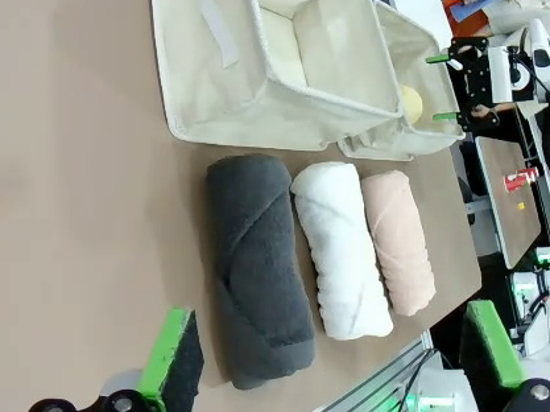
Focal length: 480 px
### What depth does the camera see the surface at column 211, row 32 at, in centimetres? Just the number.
43.5

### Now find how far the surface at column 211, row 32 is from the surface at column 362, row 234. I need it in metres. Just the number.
0.280

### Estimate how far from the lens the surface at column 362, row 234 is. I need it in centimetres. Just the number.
54.9

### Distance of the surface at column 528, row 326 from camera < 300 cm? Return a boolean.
true

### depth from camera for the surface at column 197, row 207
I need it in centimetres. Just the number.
46.5

